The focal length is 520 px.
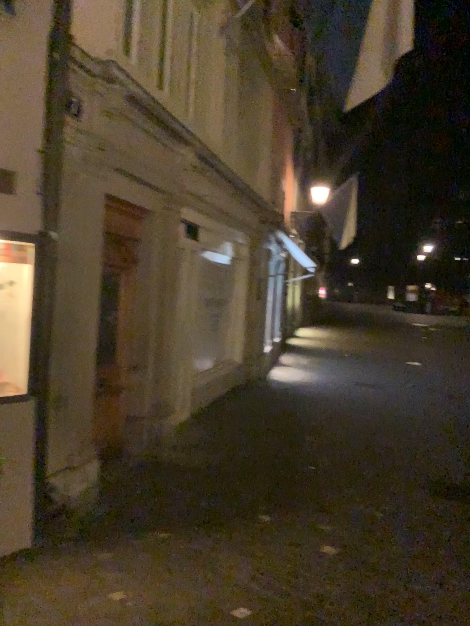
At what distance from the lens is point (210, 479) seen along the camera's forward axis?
4.72 metres

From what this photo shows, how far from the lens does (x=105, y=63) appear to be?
139 inches

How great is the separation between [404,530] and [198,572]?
1713 mm

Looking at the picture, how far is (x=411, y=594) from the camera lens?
309 centimetres

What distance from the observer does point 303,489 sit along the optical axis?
4.68 m

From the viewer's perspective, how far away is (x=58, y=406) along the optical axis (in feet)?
11.6

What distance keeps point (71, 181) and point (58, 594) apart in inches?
96.5

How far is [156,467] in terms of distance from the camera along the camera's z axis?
16.1ft

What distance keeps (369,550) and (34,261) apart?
2912 millimetres

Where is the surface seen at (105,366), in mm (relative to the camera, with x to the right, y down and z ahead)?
(-1192, 562, 4855)

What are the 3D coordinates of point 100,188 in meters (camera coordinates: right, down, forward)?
(-1.00, -0.88, 3.93)

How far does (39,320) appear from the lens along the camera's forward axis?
3.20 meters

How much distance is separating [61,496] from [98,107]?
273 centimetres

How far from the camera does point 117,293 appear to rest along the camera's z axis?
16.2 feet

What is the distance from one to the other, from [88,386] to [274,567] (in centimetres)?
181

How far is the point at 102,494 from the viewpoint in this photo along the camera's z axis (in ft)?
13.6

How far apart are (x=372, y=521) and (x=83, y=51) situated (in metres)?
3.97

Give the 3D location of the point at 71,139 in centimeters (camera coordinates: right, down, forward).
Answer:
(-106, -109, 341)
